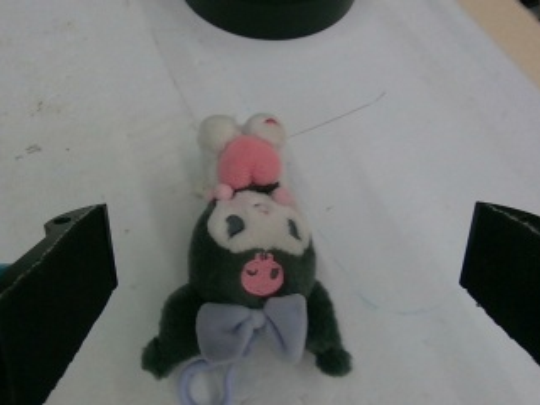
the point at 95,34 distance from lens: 259 mm
line length the point at 162,17 to the point at 36,341: 270 mm
depth at the point at 355,257: 213 mm
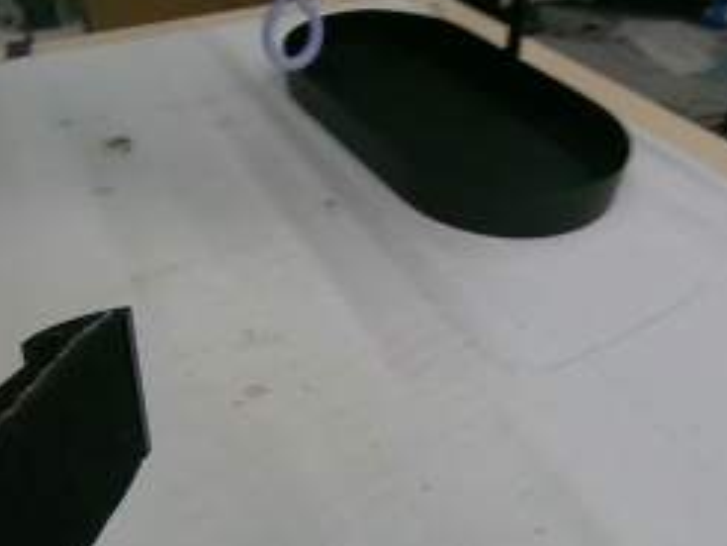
the point at 93,140 distance from lens: 437 mm
line length the point at 22,90 to the point at 176,497: 386 mm
depth at the point at 22,90: 494 mm
